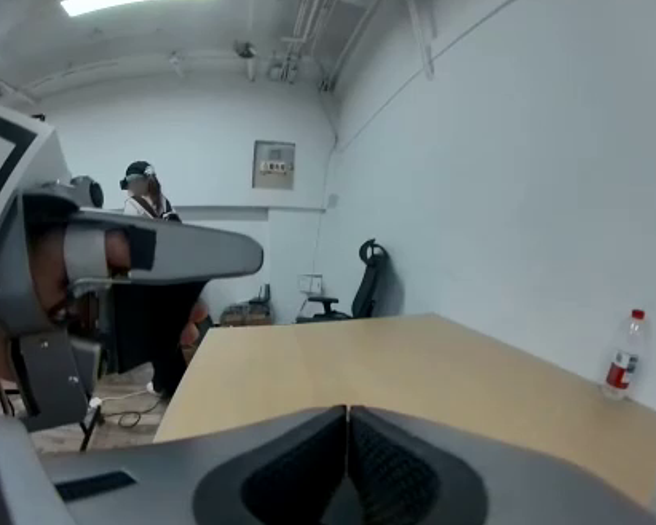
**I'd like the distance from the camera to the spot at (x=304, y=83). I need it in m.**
2.73

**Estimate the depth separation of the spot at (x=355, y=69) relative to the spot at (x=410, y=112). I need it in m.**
0.89

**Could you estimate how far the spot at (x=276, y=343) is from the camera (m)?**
0.75

